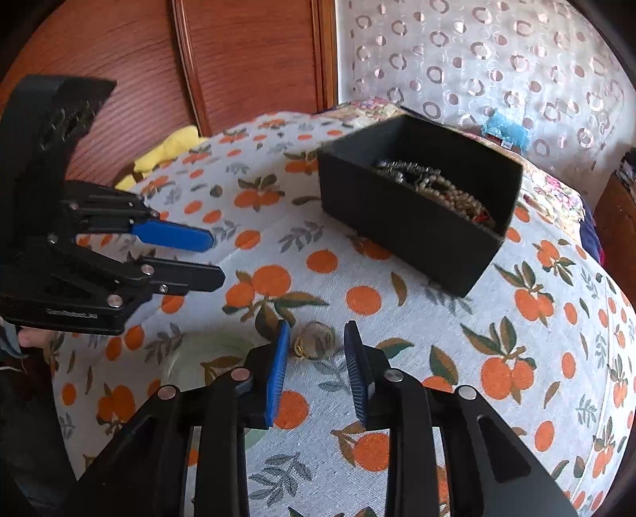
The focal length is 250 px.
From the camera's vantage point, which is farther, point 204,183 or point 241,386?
point 204,183

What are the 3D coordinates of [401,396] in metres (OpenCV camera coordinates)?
(0.026, 0.040, 0.066)

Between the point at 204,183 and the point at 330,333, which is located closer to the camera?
the point at 330,333

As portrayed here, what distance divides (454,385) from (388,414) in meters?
0.070

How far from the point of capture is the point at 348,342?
0.106 meters

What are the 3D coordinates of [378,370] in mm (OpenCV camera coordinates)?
(22, 37, 82)

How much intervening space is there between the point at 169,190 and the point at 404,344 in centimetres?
29.2

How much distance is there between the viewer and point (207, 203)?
0.218 meters

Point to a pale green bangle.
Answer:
(187, 358)

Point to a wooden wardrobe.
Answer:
[239, 59]

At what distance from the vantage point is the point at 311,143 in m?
0.277

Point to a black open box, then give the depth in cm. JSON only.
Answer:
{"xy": [405, 230], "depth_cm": 13.9}

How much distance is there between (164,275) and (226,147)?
0.860ft

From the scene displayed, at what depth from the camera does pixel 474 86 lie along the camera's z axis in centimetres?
112.9

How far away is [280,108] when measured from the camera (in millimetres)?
964

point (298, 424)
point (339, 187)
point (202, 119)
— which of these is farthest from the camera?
point (202, 119)

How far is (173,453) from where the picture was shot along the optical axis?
44mm

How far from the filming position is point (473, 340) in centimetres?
12.1

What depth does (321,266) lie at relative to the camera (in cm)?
16.2

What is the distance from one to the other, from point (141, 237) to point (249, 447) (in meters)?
0.145
